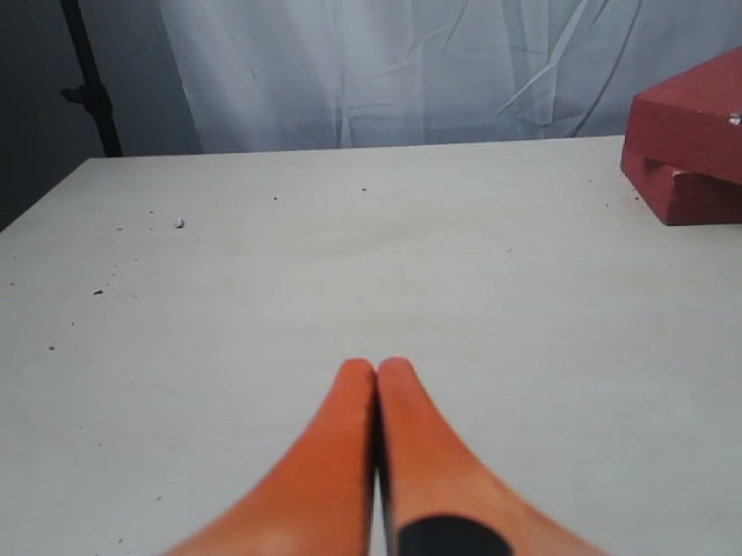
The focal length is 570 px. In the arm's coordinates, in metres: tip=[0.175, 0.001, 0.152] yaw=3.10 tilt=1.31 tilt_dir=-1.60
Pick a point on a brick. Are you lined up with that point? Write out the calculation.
Brick: at (684, 197)
Spot straight below the gripper: below the image
Error right in the image ≈ 0.250 m
Error up in the image ≈ 0.332 m
Image right, in the arm's axes = (cos(yaw), sin(yaw)) = (cos(3.10), sin(3.10)) = (-0.999, 0.042)
Image up, in the arm's axes = (-sin(yaw), cos(yaw)) = (-0.042, -0.999)
Move = error right * image right + error up * image up = 0.250 * (-0.999, 0.042) + 0.332 * (-0.042, -0.999) = (-0.264, -0.321) m
New position = tip + move = (0.175, 0.001) + (-0.264, -0.321) = (-0.089, -0.320) m
Length of the move = sqrt((-0.264)^2 + (-0.321)^2) = 0.416 m
Lined up (within 0.02 m)? 0.416 >= 0.02, so no
